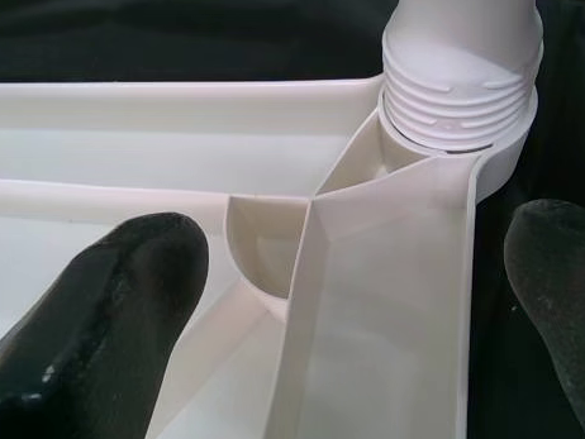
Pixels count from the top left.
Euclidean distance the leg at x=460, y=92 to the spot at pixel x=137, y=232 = 11 cm
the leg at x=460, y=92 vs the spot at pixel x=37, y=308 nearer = the spot at pixel x=37, y=308
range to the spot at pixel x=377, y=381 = 16 cm
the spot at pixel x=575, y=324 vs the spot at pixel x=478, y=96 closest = the spot at pixel x=575, y=324
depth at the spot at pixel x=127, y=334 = 7 cm
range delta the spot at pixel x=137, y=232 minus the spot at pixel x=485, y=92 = -7 cm
